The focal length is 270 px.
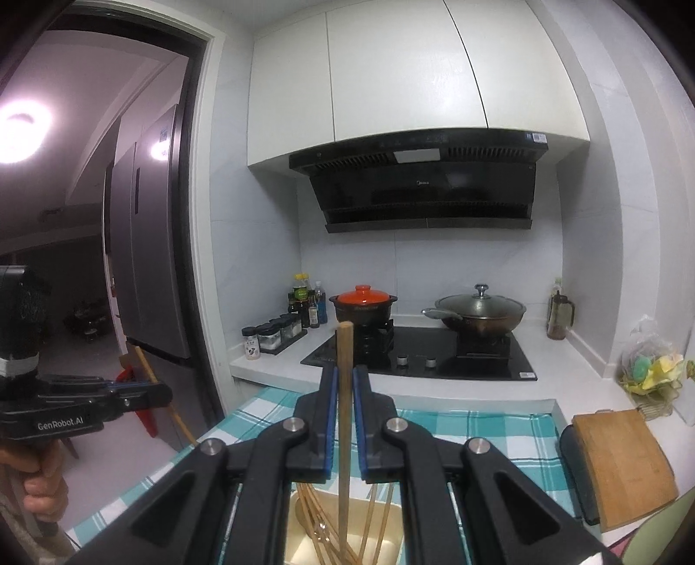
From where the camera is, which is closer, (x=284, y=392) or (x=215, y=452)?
(x=215, y=452)

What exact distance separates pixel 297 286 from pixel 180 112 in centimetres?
92.8

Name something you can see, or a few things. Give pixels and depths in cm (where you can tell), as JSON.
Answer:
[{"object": "cream holder", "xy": [299, 552]}, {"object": "fridge", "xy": [147, 260], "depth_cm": 90.3}]

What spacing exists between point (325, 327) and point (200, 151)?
89.6 cm

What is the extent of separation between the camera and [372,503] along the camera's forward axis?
10.57 inches

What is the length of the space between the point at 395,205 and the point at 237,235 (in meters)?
0.607

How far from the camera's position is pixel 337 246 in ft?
4.093

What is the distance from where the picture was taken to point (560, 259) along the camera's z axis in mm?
861

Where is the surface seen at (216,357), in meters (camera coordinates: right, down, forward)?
(-0.428, 0.192, 0.821)

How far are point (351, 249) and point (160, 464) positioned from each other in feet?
5.701

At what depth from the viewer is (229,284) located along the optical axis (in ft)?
2.874

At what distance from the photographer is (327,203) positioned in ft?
3.433

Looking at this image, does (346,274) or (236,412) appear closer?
(236,412)

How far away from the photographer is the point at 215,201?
78.4 cm

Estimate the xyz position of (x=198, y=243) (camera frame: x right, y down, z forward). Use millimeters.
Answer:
(-451, -178, 734)

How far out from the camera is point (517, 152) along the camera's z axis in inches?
24.28

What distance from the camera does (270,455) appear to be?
6.5 cm

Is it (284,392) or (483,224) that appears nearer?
(284,392)
